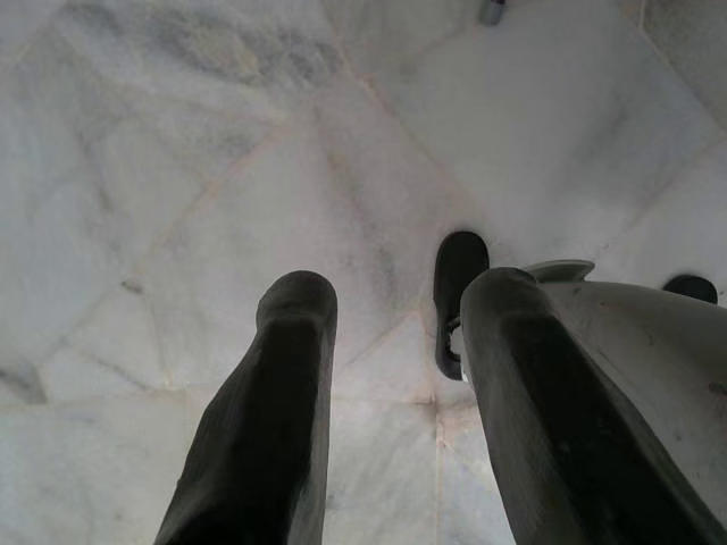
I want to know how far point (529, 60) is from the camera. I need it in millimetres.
572 millimeters
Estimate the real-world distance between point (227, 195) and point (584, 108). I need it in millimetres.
469 millimeters
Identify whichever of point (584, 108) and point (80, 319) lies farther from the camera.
Point (80, 319)
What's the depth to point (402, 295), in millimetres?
617 millimeters
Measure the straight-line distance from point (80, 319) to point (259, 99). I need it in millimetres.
404 millimeters
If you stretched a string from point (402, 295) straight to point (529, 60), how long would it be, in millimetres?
334 millimeters
